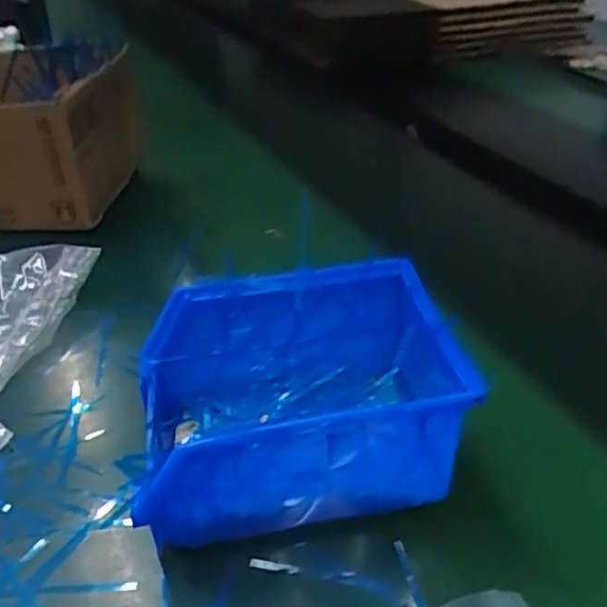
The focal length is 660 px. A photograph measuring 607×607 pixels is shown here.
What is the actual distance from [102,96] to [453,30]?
29.37 inches

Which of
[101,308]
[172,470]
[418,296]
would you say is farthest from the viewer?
[101,308]

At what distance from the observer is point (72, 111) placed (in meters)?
0.522

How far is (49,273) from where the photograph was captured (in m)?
0.446

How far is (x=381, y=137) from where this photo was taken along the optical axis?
1160 millimetres

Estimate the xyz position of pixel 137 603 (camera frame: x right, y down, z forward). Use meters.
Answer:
(-0.067, 0.122, 0.266)

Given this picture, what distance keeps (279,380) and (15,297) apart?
197 mm

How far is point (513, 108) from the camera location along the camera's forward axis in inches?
51.01

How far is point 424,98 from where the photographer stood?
1247 millimetres

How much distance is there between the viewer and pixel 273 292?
0.326 m

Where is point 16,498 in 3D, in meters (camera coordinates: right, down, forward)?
(-0.137, 0.094, 0.318)

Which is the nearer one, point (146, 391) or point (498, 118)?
point (146, 391)

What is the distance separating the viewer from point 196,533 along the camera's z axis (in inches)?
10.78

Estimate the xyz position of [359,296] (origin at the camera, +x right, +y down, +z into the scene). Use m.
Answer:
(0.029, -0.003, 0.336)

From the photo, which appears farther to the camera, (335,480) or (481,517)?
(481,517)

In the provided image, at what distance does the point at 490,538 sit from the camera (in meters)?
0.339

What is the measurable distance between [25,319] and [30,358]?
0.033 m

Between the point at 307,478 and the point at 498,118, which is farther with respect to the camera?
the point at 498,118

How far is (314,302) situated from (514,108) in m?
1.115

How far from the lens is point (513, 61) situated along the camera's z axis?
1.245 m

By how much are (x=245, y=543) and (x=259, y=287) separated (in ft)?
0.391

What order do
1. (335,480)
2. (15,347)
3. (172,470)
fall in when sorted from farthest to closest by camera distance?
(15,347), (335,480), (172,470)

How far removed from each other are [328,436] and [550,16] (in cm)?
119.9
